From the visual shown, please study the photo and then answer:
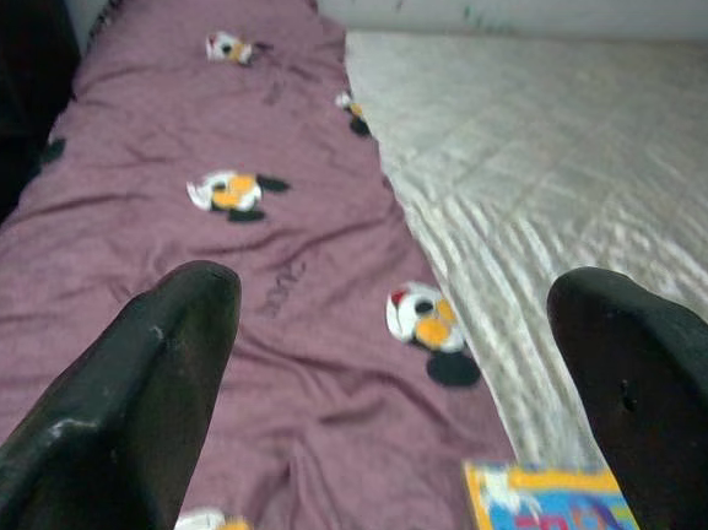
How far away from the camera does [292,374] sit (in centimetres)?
46.4

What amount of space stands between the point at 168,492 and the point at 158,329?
0.024 m

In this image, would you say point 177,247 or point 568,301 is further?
point 177,247

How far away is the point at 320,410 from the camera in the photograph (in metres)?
0.436

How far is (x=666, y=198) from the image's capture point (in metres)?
0.784

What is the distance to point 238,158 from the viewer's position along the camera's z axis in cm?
74.3

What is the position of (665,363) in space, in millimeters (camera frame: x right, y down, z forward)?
(41, 13, 65)

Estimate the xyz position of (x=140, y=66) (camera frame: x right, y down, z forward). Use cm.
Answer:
(-39.3, -36.5, 91.9)

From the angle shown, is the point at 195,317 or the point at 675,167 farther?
the point at 675,167

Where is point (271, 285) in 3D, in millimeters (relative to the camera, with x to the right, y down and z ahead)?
(-90, 22, 547)

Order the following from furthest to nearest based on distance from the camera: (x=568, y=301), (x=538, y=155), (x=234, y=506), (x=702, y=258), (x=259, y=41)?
(x=259, y=41) > (x=538, y=155) > (x=702, y=258) > (x=234, y=506) > (x=568, y=301)

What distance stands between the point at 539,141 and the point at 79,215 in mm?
751

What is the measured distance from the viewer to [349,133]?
808 mm

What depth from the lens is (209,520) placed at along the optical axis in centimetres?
35.8

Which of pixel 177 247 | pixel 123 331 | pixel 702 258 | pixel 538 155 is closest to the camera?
pixel 123 331

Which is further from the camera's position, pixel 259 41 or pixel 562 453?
pixel 259 41

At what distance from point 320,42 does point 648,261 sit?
78.1cm

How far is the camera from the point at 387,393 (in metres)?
0.449

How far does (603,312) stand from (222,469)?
36.9 centimetres

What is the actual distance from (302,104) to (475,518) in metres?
0.708

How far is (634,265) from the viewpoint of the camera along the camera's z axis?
0.649 meters

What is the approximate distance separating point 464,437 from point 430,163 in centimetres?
50.3

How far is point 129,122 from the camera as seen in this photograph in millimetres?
800
